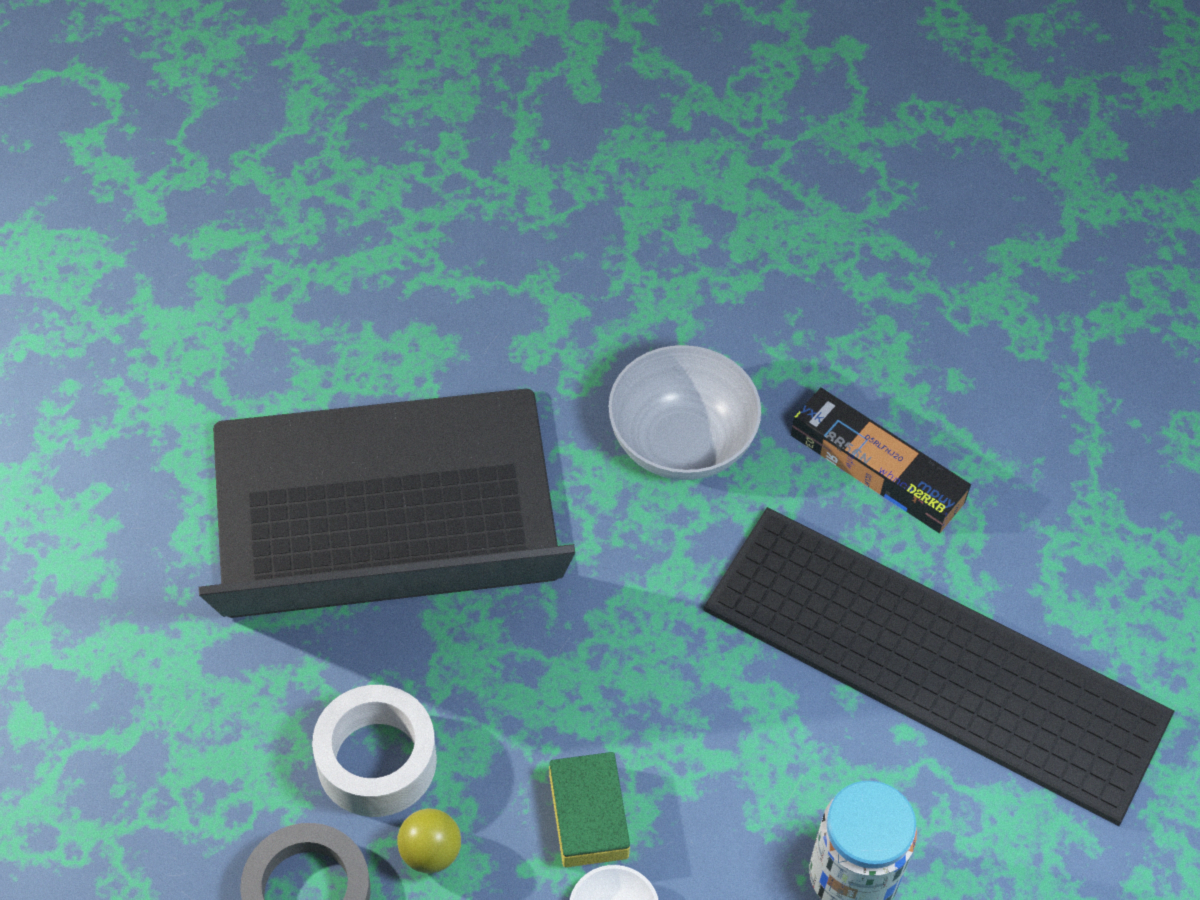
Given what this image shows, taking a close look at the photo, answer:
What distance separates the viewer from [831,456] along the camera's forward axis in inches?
83.10

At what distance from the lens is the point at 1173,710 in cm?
196.5

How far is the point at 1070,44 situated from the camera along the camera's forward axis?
2436 mm

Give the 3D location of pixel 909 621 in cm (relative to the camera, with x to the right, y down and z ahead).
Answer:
(29.7, 16.5, 200.8)

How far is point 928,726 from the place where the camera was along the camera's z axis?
1.960 meters

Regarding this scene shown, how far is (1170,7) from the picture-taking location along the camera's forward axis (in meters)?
2.471

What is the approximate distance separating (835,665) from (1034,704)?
18.9cm

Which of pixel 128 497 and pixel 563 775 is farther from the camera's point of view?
pixel 128 497

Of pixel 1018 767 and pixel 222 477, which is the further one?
pixel 222 477

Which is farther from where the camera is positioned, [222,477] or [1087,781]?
[222,477]

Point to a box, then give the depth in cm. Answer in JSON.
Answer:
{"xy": [880, 460], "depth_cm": 207.8}

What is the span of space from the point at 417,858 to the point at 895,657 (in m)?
0.492

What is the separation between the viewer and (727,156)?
2.334 metres

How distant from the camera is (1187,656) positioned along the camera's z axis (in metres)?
2.010

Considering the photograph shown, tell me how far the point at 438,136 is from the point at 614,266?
0.873 ft

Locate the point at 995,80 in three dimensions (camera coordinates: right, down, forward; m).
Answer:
(0.455, -0.425, 2.403)

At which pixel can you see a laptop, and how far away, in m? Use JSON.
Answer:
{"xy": [382, 504], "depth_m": 2.067}

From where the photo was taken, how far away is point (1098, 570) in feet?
6.756

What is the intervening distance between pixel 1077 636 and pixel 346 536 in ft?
2.350
